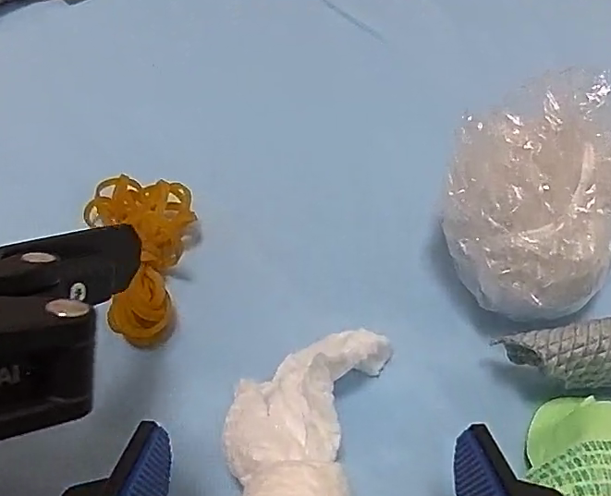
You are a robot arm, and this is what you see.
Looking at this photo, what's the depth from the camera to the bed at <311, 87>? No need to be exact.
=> 28 cm
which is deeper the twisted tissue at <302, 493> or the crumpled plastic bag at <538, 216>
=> the crumpled plastic bag
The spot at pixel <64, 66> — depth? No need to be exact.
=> 31 cm
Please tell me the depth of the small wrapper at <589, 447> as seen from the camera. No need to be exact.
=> 13 cm
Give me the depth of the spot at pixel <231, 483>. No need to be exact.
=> 15 cm
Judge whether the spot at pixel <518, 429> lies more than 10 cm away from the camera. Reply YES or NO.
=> YES
